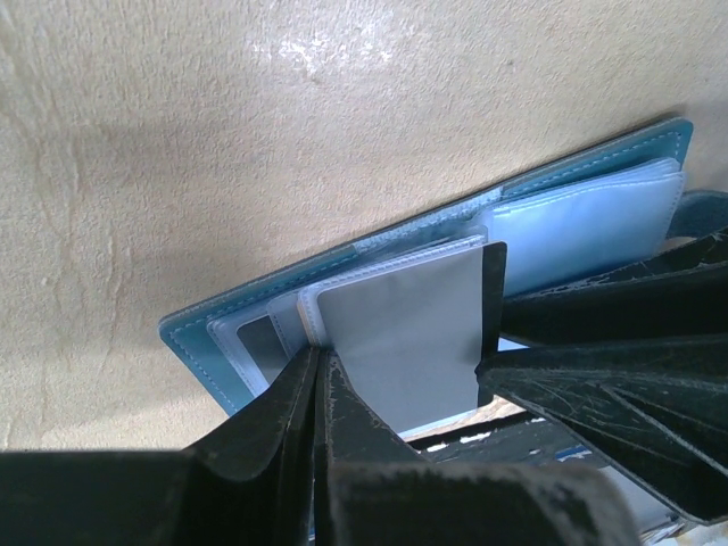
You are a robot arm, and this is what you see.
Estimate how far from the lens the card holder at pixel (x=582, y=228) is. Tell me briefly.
Maybe 15.2 cm.
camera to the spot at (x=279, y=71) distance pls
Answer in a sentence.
It's 9.4 cm away.
